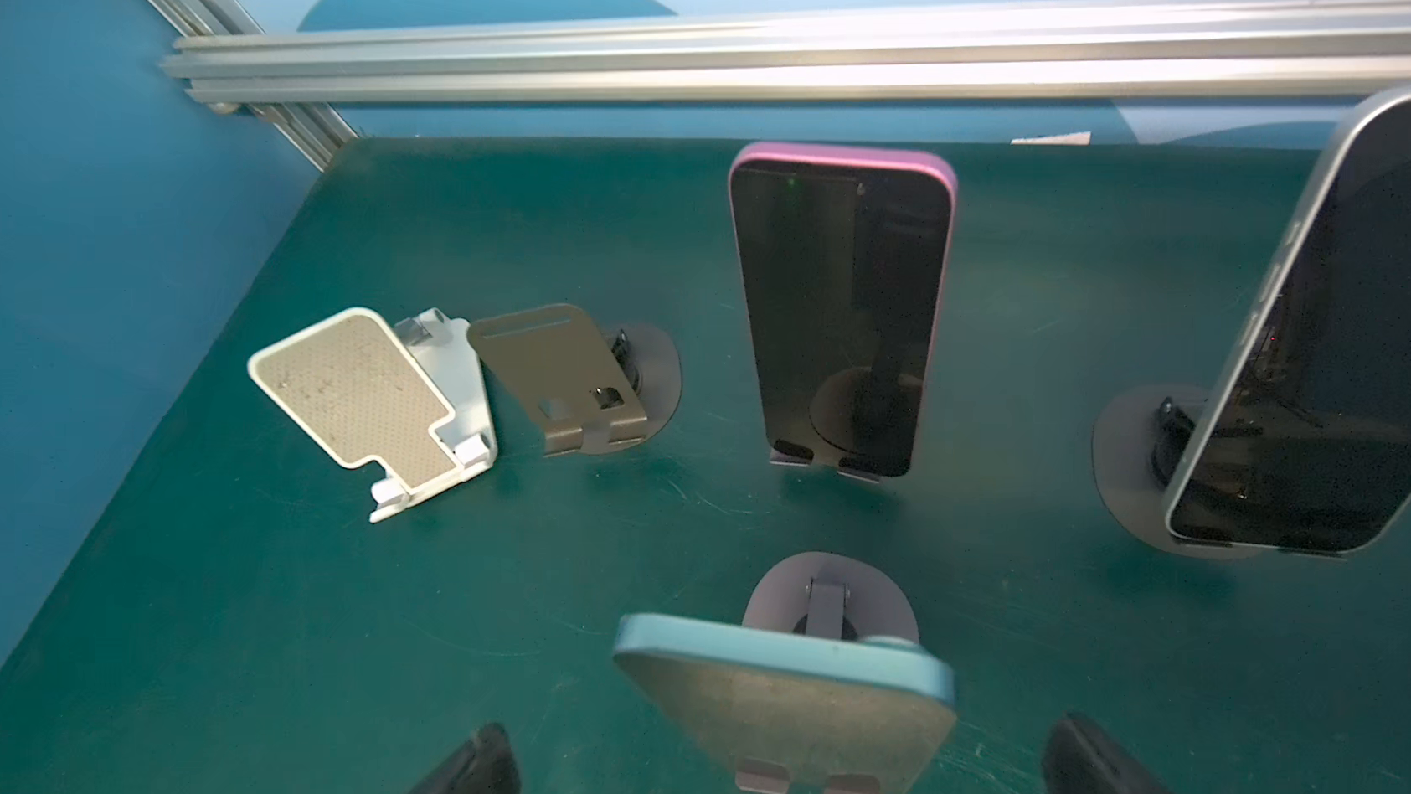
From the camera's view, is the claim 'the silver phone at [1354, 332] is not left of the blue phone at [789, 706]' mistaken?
no
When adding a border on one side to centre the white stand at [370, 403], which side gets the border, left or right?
left
